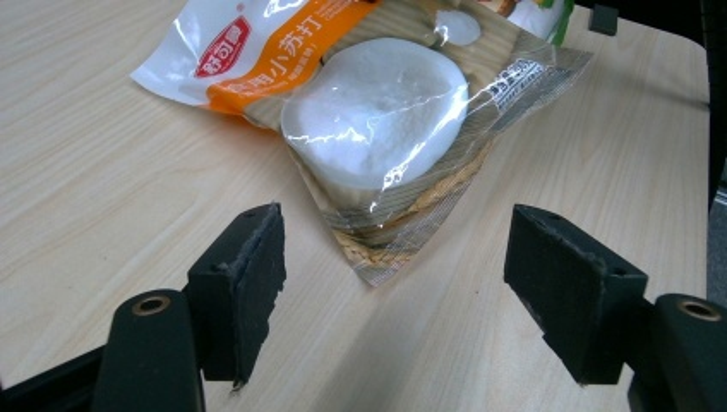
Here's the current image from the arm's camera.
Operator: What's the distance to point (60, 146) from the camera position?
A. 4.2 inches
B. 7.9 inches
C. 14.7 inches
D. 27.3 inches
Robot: B
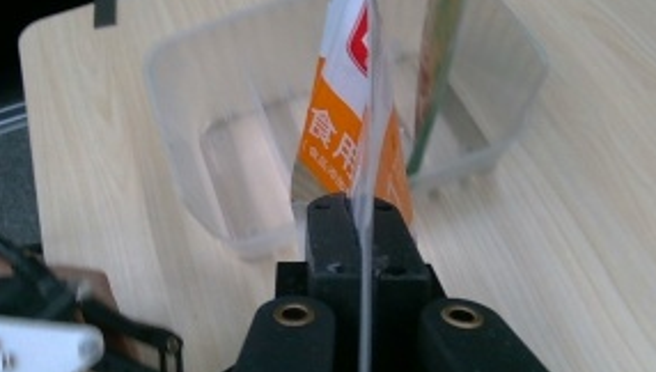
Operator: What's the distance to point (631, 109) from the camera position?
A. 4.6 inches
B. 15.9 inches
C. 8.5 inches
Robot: B
